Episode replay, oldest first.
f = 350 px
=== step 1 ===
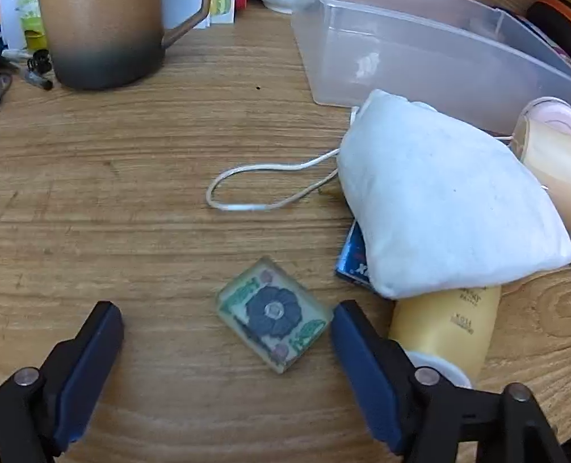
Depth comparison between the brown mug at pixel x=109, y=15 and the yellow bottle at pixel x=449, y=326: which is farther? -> The brown mug.
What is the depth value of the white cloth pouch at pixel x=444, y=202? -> 4.3 in.
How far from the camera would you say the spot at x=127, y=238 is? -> 5.4 in.
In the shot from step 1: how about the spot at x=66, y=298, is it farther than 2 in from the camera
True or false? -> True.
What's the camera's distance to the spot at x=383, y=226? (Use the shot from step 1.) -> 4.2 in.
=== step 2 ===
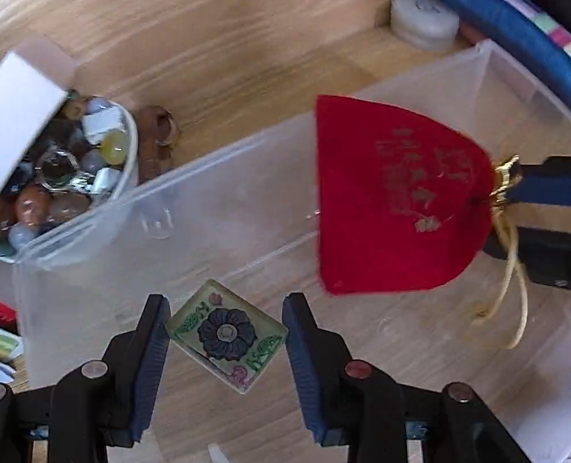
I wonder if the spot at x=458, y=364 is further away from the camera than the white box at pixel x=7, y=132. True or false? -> True.
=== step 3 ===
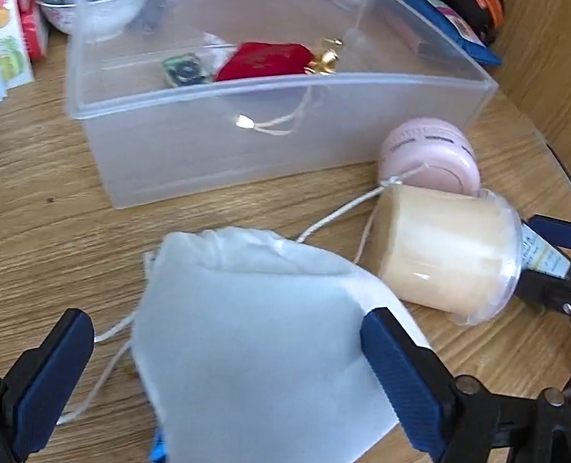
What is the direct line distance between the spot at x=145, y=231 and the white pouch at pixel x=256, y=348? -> 3.6 in.
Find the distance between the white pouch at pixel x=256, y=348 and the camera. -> 4.3 in.
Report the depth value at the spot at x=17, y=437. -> 1.9 in.
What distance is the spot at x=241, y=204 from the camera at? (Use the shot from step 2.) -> 6.0 in.
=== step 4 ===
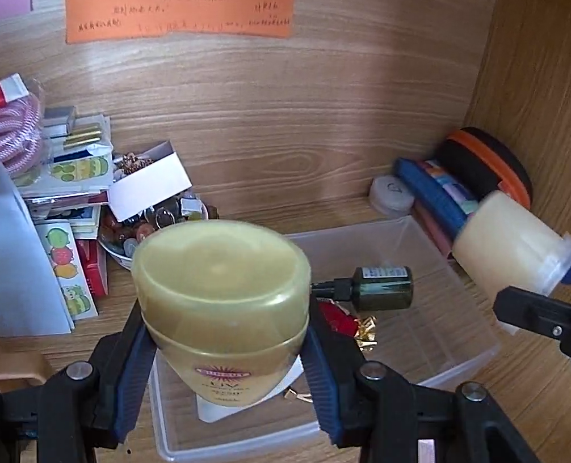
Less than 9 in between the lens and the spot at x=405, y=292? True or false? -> False.
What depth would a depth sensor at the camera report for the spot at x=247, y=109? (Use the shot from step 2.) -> 9.3 in.
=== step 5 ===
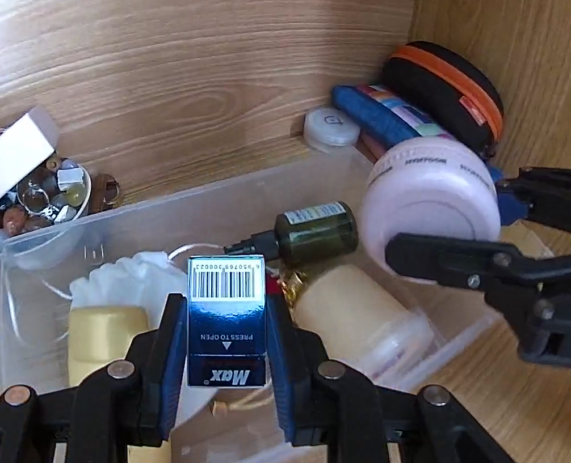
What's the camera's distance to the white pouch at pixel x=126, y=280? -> 7.1 in.
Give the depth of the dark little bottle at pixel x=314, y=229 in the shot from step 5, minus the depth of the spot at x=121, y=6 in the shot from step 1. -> 3.1 in.
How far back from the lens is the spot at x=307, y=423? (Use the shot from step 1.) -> 4.2 in.
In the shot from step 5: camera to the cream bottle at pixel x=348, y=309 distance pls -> 7.2 in.
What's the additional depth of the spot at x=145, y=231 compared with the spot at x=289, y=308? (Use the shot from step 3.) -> 2.0 in.
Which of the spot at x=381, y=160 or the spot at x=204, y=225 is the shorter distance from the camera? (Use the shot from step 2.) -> The spot at x=381, y=160.
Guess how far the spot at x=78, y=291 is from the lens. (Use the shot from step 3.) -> 5.5 in.
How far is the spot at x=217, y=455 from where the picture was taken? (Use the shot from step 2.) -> 5.4 in.
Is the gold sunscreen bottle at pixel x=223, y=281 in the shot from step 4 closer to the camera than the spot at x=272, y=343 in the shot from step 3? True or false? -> True.
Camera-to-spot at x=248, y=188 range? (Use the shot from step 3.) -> 7.7 in.
